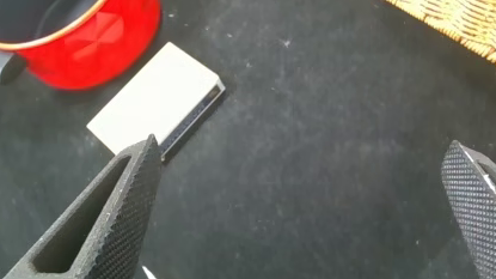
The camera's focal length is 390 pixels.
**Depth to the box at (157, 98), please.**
30.2 cm

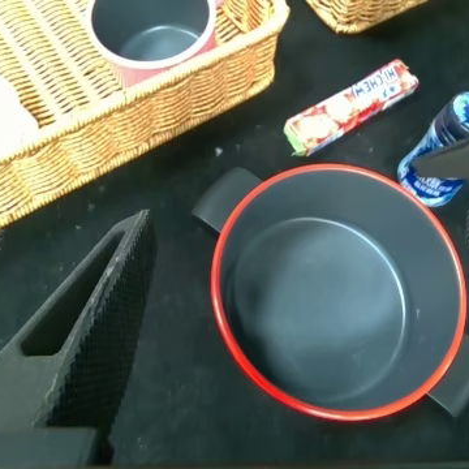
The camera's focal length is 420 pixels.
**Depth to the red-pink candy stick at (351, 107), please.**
33.9 cm

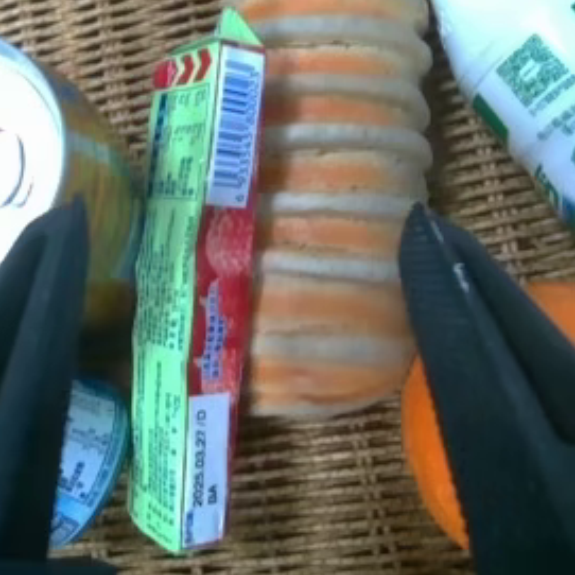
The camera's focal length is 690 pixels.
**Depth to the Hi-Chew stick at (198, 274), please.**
17.0 cm

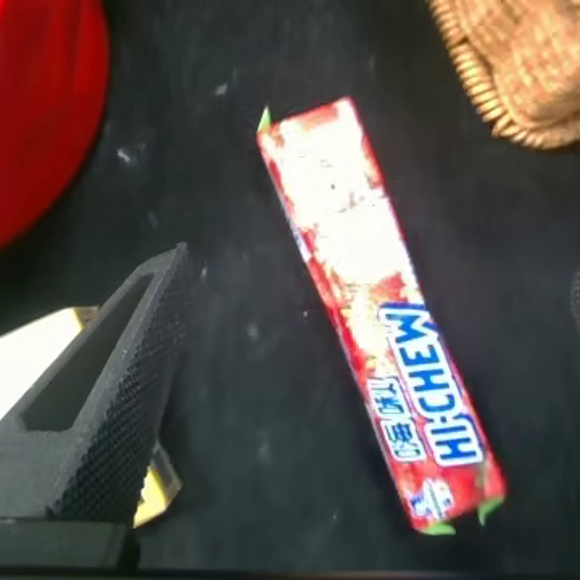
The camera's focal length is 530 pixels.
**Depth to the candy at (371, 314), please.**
14.3 cm

